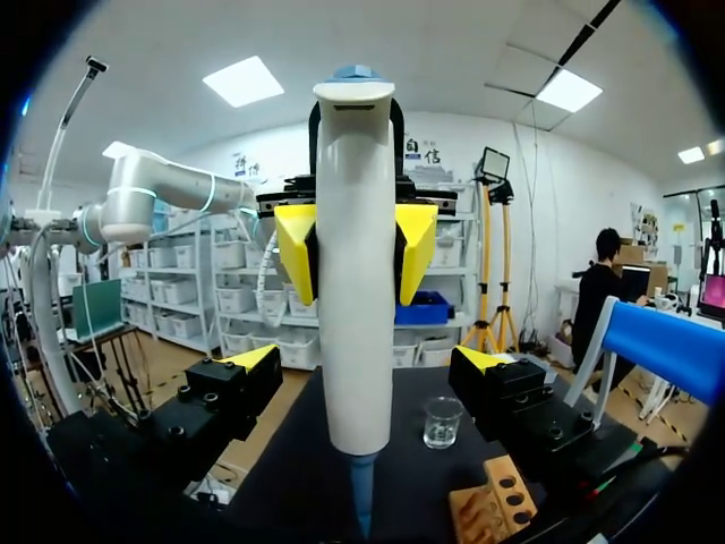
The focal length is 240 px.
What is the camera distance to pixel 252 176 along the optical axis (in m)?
2.409

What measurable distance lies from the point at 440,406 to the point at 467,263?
1.894 meters

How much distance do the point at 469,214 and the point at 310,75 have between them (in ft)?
5.887

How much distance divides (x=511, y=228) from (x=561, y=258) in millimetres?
824

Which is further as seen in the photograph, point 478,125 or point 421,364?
point 478,125

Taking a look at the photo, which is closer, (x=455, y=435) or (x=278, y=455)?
(x=278, y=455)

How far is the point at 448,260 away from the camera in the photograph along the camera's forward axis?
1.736 m

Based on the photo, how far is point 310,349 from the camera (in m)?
1.889

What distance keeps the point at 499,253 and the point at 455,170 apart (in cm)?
94.6

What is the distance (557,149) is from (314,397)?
3.470 m

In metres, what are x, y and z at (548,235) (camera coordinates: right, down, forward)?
(2.049, -0.346, 2.119)

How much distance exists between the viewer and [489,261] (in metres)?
2.173

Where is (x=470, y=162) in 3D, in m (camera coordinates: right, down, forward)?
(1.075, -1.074, 2.164)

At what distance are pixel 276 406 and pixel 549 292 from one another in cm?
291.8

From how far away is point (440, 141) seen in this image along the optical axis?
7.167ft

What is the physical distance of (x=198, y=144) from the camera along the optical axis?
7.764 ft

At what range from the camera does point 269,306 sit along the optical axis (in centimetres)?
192.0

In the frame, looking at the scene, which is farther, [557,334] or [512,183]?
[512,183]

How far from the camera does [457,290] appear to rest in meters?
2.257

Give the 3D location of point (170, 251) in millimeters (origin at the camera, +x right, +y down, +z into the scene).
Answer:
(-2410, -182, 2195)

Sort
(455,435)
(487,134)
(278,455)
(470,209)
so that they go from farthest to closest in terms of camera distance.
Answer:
1. (487,134)
2. (470,209)
3. (455,435)
4. (278,455)

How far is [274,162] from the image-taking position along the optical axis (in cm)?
237.6

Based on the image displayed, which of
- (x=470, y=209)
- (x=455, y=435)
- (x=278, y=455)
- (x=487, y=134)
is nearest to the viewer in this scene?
(x=278, y=455)
